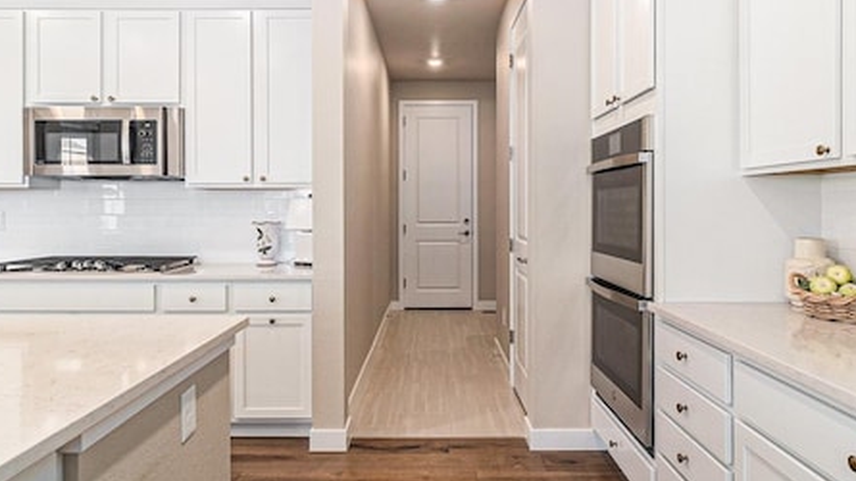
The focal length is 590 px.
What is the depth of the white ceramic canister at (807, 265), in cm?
202.0
